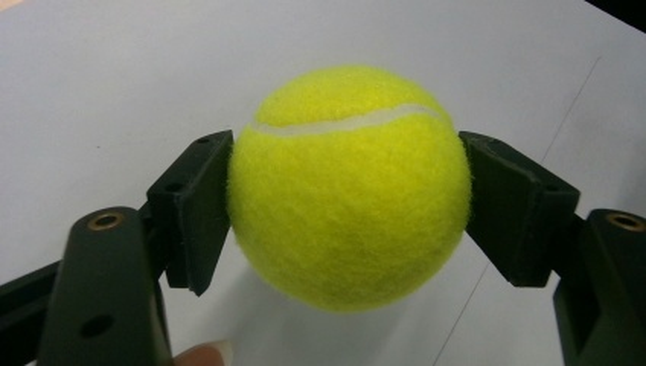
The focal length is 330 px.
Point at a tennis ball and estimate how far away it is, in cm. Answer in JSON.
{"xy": [351, 179], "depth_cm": 7.5}
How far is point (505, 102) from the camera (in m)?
0.220
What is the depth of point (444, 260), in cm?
9.0
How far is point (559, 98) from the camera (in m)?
0.230
